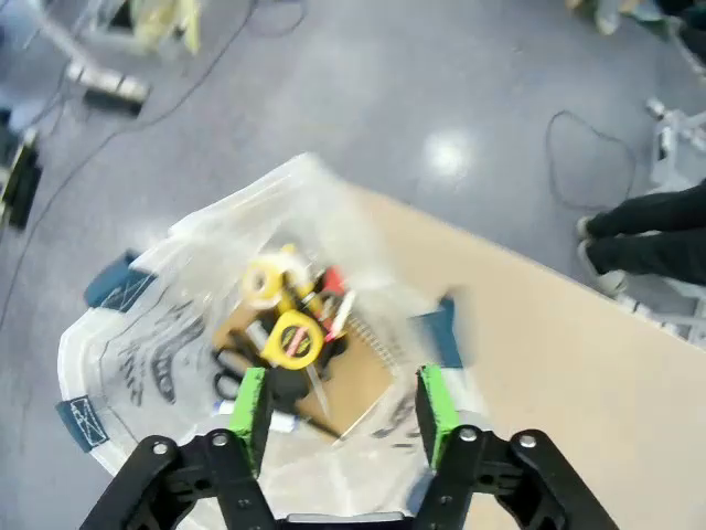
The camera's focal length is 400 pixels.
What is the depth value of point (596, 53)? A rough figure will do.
1.4 m
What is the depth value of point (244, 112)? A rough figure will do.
1.3 m
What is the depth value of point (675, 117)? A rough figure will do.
1.3 m
